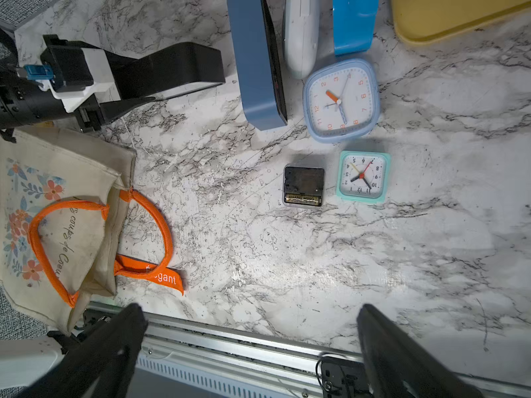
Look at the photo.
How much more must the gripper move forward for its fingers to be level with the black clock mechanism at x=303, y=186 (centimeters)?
23.5 centimeters.
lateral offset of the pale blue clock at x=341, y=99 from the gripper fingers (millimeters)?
Right by 118 millimeters.
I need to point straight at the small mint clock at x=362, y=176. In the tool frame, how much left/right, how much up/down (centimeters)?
Right by 14.6 centimeters / down by 2.7 centimeters.
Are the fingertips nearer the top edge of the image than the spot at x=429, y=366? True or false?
True.
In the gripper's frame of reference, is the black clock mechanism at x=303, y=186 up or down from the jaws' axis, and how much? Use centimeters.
Down by 5.0 centimeters.
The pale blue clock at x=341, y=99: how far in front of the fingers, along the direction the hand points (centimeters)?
25.9 centimeters.
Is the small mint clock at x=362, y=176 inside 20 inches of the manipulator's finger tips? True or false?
True.
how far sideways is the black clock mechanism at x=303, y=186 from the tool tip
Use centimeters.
Right by 7.3 centimeters.
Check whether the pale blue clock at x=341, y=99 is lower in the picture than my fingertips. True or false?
False.
